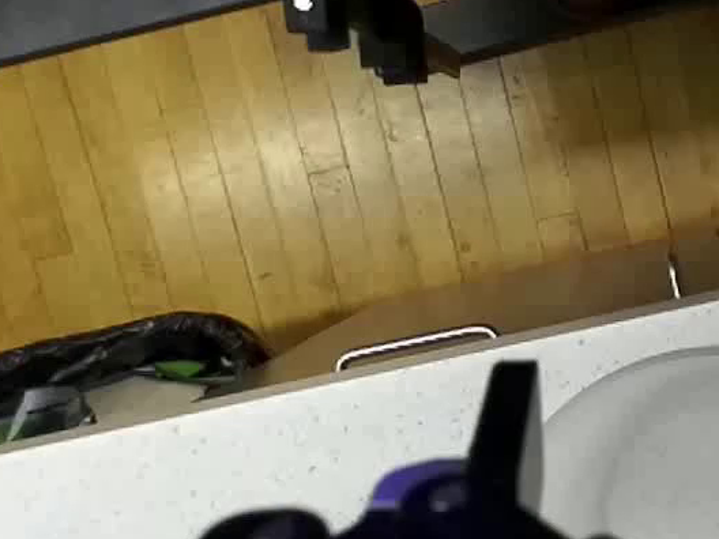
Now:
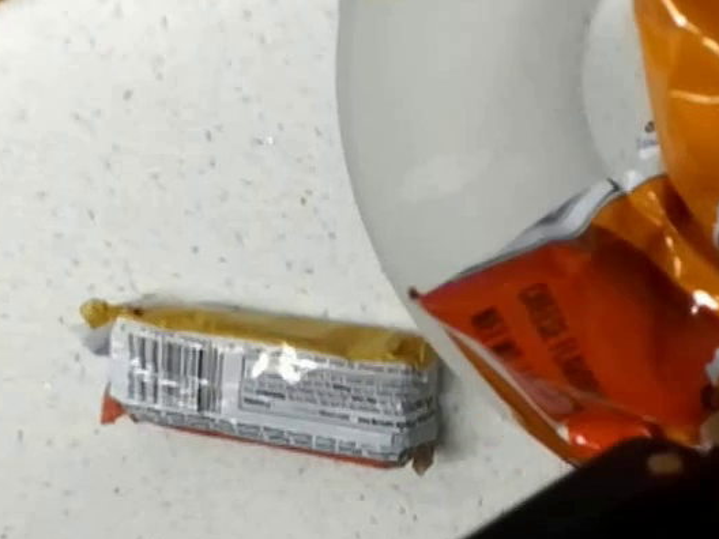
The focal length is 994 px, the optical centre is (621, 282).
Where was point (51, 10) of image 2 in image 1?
[272, 411]
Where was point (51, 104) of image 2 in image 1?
[259, 467]
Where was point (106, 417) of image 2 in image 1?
out of view
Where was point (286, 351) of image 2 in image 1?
out of view
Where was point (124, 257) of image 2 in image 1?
out of view
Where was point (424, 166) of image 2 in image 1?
out of view
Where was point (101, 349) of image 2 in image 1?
out of view
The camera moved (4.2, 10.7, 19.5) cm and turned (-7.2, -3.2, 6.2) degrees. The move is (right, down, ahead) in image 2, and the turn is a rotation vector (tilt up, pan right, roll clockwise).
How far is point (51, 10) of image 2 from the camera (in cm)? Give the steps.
Same point in image 1: (272, 411)
Lens distortion: small
Without the rotation = (272, 411) rotated by (7.2, 3.2, -6.2) degrees = (345, 317)
Shift in y = 317 - 10 = 307 px
Pixels from centre = 317 - 282 = 35 px
Depth = (focal length * move down - pixels from centre * move ahead) / shift = (994 * 10.7 - 35 * 19.5) / 307 = (10635.8 - 682.5) / 307 = 9953.3 / 307 = 32.4 cm
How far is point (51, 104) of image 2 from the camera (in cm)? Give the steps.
Same point in image 1: (259, 467)
Lens distortion: small
Without the rotation = (259, 467) rotated by (7.2, 3.2, -6.2) degrees = (341, 372)
Shift in x = 341 - 51 = 290 px
Pixels from centre = 341 - 621 = -280 px
Depth = (focal length * move right - pixels from centre * move ahead) / shift = (994 * 4.2 - (-280) * 19.5) / 290 = (4174.8 - (-5460)) / 290 = 9634.8 / 290 = 33.2 cm
